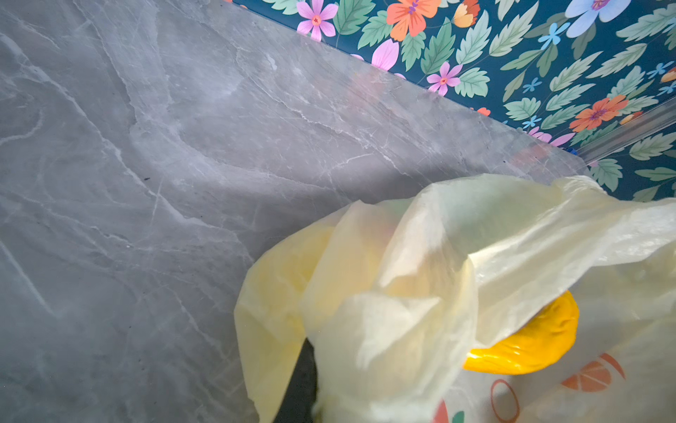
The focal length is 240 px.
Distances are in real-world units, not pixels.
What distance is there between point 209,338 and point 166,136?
0.150 metres

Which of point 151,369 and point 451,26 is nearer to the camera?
point 151,369

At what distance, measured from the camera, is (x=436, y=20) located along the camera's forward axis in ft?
1.153

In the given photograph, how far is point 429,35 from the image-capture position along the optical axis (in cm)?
36.7

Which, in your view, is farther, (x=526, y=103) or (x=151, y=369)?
(x=526, y=103)

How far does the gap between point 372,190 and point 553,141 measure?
0.609 meters

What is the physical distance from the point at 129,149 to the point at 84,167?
2.8cm

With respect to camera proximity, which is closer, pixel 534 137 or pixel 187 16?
pixel 187 16

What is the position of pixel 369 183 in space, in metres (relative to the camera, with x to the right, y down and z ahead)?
(0.048, -0.031, 0.259)

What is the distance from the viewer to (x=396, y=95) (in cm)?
36.3

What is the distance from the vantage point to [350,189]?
0.802 ft

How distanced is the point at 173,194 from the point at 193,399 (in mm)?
126

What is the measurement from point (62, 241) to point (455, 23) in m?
0.500

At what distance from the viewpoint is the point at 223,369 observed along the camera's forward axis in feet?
0.474

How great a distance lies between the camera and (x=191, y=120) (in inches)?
8.14

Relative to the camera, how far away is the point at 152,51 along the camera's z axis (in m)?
0.222

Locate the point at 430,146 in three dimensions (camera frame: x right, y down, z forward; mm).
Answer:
(151, -90, 339)

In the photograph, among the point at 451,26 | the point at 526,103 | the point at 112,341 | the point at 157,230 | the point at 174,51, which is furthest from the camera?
the point at 526,103

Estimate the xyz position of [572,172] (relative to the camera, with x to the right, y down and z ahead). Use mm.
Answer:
(550, -85, 525)

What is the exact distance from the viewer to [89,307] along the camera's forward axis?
0.133 metres

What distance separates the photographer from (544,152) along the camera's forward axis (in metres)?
0.503

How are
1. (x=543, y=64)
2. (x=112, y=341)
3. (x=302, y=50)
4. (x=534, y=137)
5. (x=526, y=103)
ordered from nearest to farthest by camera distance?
(x=112, y=341)
(x=302, y=50)
(x=543, y=64)
(x=526, y=103)
(x=534, y=137)

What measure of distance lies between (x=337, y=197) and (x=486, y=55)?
0.386 metres
